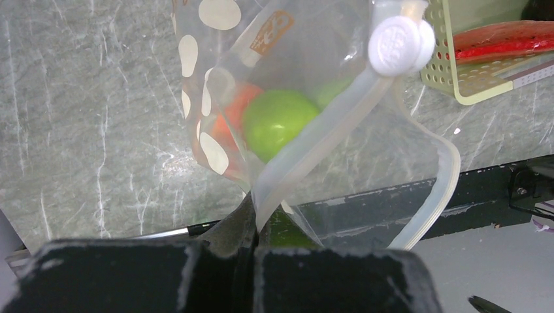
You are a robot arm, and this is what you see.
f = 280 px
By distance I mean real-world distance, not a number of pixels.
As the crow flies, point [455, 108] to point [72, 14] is 50.6 centimeters.
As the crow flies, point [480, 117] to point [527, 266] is 35.1 centimeters.
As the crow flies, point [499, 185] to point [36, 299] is 58.5 centimeters.
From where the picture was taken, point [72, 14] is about 31.8 centimeters away.
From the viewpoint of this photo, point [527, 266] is 54.0 centimeters away.
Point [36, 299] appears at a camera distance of 3.0 centimeters.
